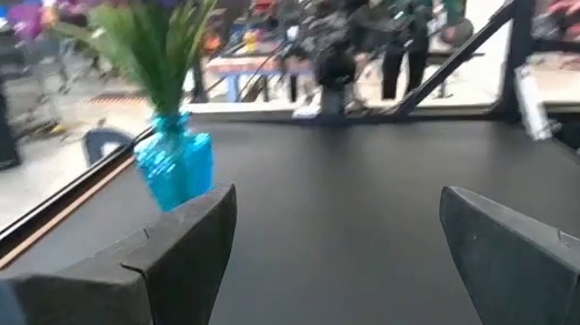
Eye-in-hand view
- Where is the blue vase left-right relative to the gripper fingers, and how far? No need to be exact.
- left by 7 inches
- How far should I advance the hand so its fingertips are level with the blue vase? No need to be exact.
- 11 inches
